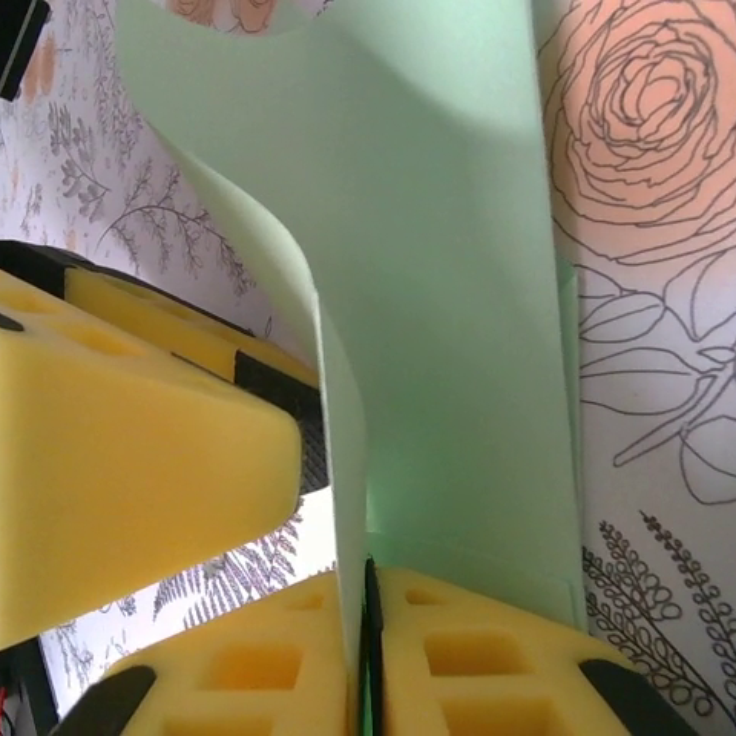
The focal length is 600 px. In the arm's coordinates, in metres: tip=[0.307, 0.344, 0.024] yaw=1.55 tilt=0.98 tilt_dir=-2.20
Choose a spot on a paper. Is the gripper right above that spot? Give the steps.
Paper: pixel (376, 129)
Where the gripper would land: (366, 595)
Offset right in the picture ≈ -0.004 m
Offset up in the picture ≈ 0.078 m
Picture right, in the arm's axes = (cos(yaw), sin(yaw)) = (cos(1.55), sin(1.55)) = (0.021, 1.000)
Picture up, in the arm's axes = (-sin(yaw), cos(yaw)) = (-1.000, 0.021)
Move = offset right × picture right + offset up × picture up = -0.004 × (0.021, 1.000) + 0.078 × (-1.000, 0.021) = (-0.078, -0.002) m
Goal = tip + move = (0.307, 0.344) + (-0.078, -0.002) = (0.229, 0.342) m
Distance to move = √((-0.078)² + (-0.002)²) = 0.078 m
Lined up (within 0.02 m)? 0.078 ≥ 0.02, so no
